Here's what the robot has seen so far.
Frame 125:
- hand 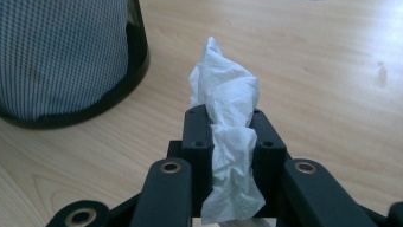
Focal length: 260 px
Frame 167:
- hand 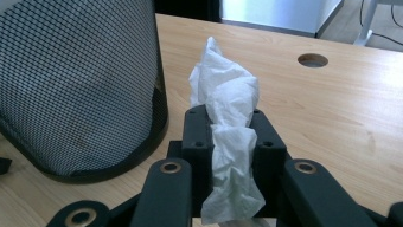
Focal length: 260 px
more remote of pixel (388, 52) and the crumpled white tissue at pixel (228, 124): Pixel (388, 52)
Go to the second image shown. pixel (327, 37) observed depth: 1771 mm
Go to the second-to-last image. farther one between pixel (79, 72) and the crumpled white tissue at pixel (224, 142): Pixel (79, 72)
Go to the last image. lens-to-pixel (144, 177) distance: 290 mm
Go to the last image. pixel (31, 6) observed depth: 163 mm
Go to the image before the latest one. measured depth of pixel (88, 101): 254 mm
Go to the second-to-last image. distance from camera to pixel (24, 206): 200 mm
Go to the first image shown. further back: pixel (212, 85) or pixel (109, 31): Pixel (109, 31)
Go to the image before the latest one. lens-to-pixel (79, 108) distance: 254 mm
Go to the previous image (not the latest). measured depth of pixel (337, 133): 213 mm
